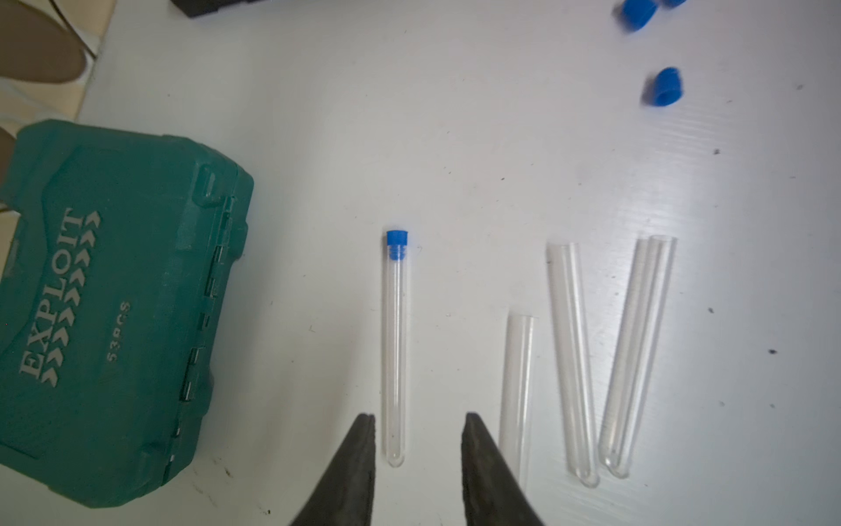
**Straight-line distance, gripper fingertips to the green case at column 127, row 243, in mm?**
242

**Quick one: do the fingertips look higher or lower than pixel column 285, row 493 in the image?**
higher

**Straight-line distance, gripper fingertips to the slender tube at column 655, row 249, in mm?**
203

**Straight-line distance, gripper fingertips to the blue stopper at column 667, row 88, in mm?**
257

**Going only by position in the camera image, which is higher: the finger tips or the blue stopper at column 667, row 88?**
the blue stopper at column 667, row 88

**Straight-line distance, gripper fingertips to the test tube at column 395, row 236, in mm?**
145

